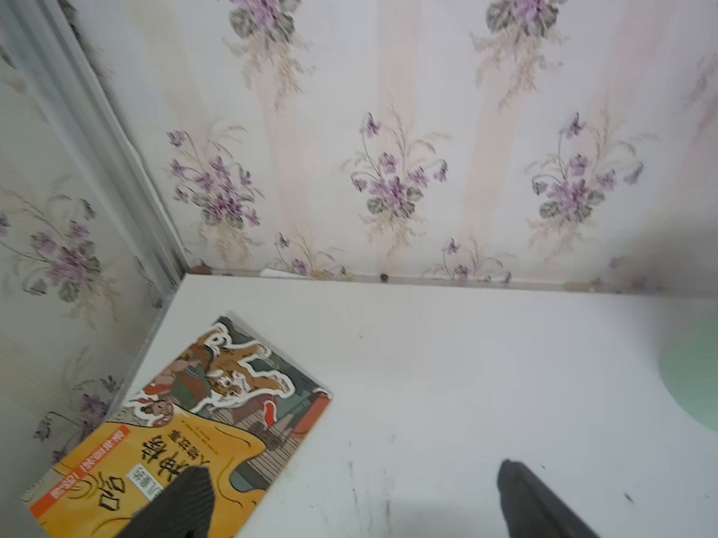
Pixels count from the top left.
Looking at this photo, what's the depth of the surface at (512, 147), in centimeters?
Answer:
38.9 cm
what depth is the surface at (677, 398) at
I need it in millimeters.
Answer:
366 mm
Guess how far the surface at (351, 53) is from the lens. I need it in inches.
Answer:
13.6 in
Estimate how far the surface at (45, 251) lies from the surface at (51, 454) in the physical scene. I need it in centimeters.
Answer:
19.8 cm
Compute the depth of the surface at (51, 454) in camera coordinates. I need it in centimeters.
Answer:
36.1 cm
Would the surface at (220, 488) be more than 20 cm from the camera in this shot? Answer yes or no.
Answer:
Yes
